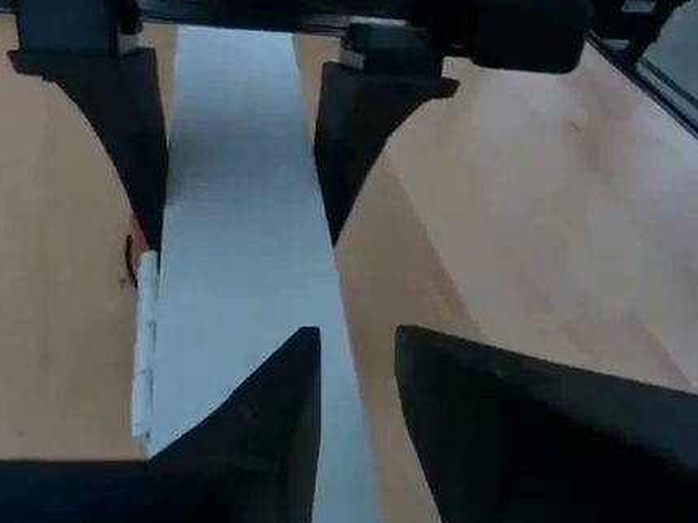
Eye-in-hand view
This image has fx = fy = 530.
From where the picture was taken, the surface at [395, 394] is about 20.3 cm away.
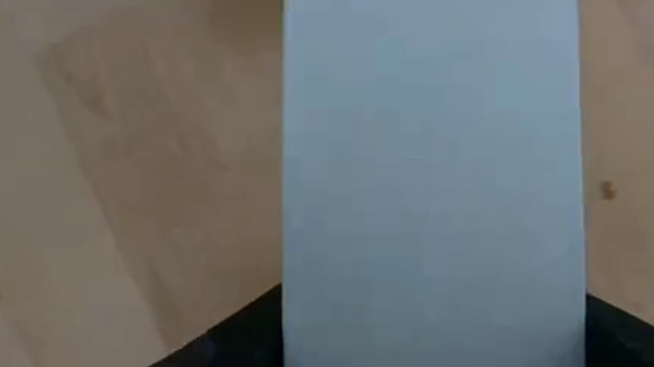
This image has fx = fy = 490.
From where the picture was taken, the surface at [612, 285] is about 13.9 cm away.
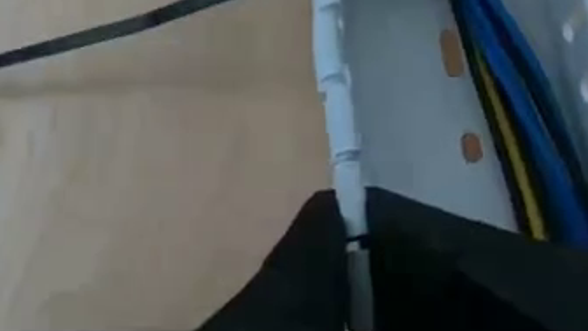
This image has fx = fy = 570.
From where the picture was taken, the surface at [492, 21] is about 15.0 cm away.
